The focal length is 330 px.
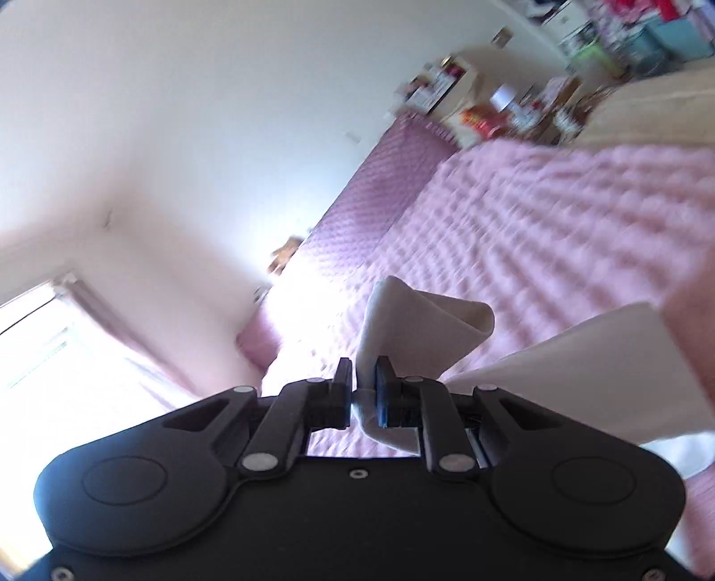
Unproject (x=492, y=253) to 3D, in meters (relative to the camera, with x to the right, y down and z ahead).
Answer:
(0.334, -0.088, 0.792)

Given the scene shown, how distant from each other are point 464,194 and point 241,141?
1583 mm

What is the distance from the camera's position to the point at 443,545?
3.7 cm

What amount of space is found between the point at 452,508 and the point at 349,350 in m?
1.45

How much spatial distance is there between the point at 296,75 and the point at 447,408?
2355 mm

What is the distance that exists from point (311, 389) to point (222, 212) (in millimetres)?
2406

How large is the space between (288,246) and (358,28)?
5.290ft

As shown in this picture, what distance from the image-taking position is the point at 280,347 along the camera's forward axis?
2127 millimetres

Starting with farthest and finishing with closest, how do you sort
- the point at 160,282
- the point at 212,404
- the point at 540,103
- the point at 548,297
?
the point at 160,282
the point at 540,103
the point at 548,297
the point at 212,404

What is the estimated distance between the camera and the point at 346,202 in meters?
1.93

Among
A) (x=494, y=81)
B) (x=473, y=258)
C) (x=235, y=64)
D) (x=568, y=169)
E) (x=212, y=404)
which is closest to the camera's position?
(x=212, y=404)

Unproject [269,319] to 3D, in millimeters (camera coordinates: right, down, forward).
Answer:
(-614, 212, 2183)

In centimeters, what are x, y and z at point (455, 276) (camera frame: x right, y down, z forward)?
(27.4, -3.3, 92.7)

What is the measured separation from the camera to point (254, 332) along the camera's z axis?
223.8cm

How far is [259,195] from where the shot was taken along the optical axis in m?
2.16

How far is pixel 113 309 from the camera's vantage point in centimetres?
167.2

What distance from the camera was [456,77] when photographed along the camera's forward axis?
1.64 meters

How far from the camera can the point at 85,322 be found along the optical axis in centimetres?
155.4

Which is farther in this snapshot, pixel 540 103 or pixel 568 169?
pixel 540 103

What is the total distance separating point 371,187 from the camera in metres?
1.87

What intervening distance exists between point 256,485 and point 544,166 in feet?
3.25

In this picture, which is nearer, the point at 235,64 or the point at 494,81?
the point at 494,81
